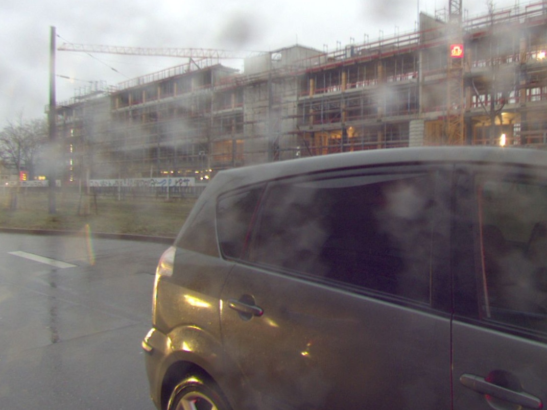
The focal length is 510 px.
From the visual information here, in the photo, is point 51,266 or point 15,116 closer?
point 51,266

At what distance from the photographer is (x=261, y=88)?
70.6 metres

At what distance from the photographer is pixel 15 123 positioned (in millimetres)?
32076

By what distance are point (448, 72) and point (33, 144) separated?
3368 cm

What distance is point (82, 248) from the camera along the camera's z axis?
481 inches

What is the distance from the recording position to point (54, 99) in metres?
28.6

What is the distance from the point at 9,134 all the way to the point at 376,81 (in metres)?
37.1

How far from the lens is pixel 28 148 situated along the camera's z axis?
3271 cm

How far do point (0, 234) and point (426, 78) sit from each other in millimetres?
43937

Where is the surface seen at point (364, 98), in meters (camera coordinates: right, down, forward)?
(10.78, -12.18, 58.37)

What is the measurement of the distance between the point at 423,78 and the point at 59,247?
46235mm

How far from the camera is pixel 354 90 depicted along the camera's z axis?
57.9m

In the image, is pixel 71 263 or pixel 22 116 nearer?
pixel 71 263

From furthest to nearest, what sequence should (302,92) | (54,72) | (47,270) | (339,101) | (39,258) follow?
(302,92), (339,101), (54,72), (39,258), (47,270)

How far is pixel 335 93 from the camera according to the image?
197 feet

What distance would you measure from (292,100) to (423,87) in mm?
19693

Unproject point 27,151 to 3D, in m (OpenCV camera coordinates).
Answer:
(-14.51, -3.19, 32.40)

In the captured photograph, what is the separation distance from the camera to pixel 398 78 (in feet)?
175

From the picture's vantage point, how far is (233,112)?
248 ft

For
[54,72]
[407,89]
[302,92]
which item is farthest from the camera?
[302,92]

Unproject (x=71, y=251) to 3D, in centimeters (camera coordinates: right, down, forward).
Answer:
(-425, 95, 1156)

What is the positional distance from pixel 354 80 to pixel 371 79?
258cm

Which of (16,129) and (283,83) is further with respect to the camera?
(283,83)
